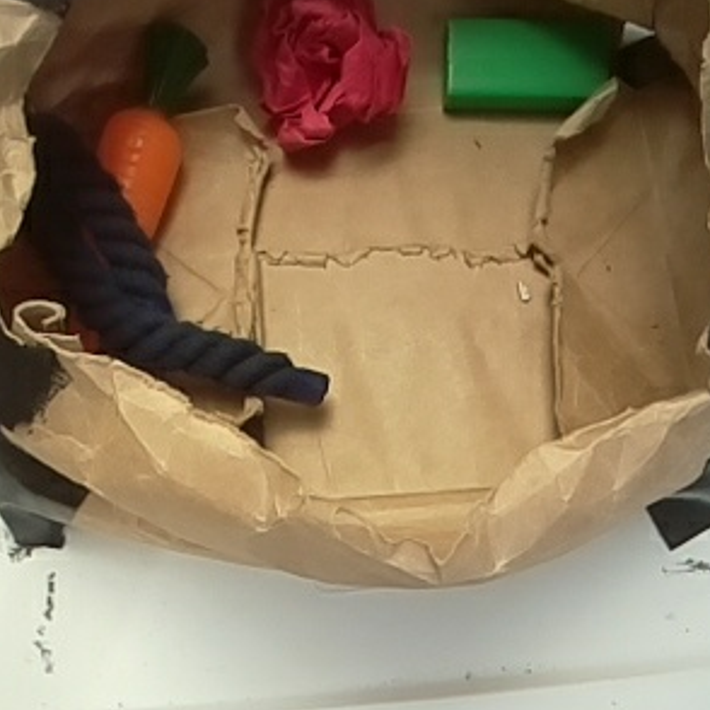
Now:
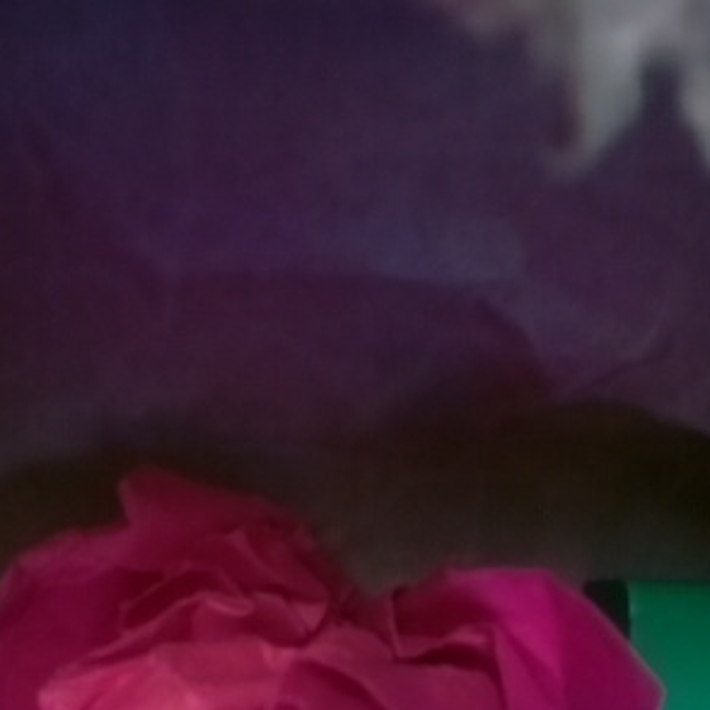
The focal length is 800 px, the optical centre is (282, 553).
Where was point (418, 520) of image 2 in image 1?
[391, 8]
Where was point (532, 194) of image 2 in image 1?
out of view
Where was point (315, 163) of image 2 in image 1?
out of view
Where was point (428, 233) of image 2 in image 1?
out of view
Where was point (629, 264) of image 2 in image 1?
out of view
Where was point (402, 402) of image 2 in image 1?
out of view
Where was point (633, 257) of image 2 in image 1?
out of view
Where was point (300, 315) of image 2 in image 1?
out of view
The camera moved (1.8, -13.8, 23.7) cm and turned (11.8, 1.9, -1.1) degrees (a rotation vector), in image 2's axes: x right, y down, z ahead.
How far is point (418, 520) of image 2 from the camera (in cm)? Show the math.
In image 1: (391, 8)
Lens distortion: too large to triangulate
Depth by eye ≈ 9.2 cm
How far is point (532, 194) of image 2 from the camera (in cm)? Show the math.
In image 1: out of view, so can't triangulate
Depth by eye ≈ 6.0 cm
